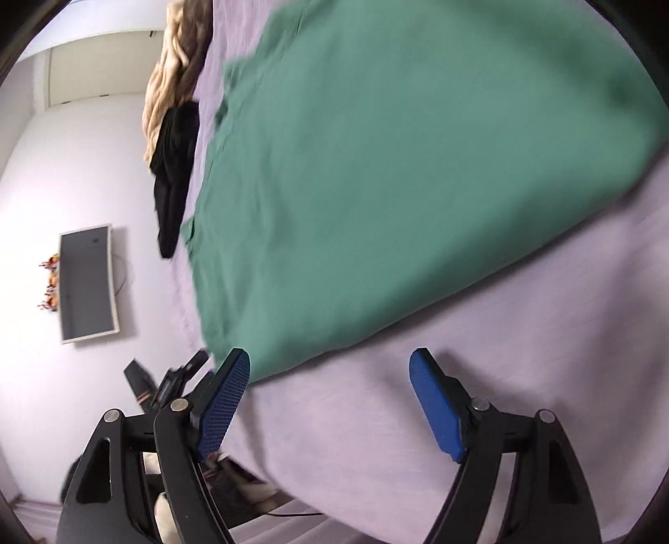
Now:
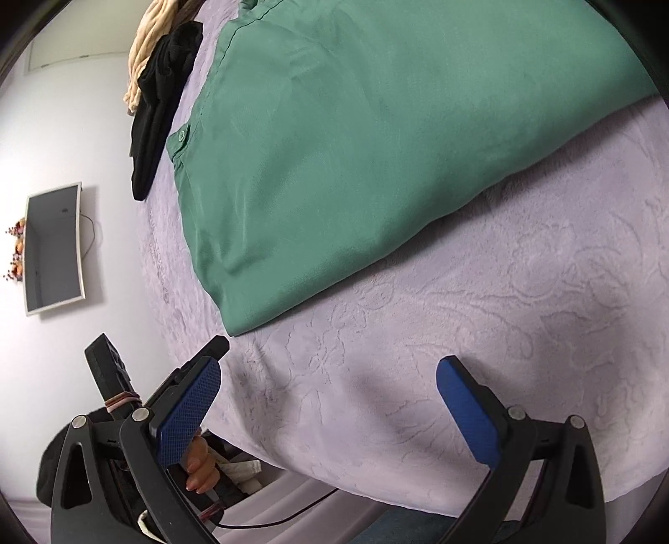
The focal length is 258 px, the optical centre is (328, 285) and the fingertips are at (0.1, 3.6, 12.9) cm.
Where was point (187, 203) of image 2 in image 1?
[198, 285]
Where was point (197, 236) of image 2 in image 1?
[207, 315]
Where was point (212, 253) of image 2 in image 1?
[217, 329]
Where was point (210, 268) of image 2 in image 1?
[216, 338]
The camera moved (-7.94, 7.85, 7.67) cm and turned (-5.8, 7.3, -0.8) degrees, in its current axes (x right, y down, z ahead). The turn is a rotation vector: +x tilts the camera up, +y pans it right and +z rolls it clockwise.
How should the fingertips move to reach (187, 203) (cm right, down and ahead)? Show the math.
Same point in image 1: (198, 285)
Lens distortion: too large to triangulate
Estimated depth ≈ 25.6 cm
Right of the camera ≈ -16.3 cm
Down from the camera ≈ -9.5 cm
Offset = (right, down, depth) - fingertips = (-16.3, -9.5, 25.6) - (0.1, 3.6, 12.9) = (-16.4, -13.1, 12.7) cm
Would closing now pinch that exact spot? no
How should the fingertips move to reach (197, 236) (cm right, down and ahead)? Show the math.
Same point in image 1: (207, 315)
Lens distortion: too large to triangulate
Estimated depth ≈ 24.8 cm
Right of the camera ≈ -14.0 cm
Down from the camera ≈ -5.3 cm
Offset = (right, down, depth) - fingertips = (-14.0, -5.3, 24.8) - (0.1, 3.6, 12.9) = (-14.1, -8.9, 11.9) cm
Would closing now pinch that exact spot? no
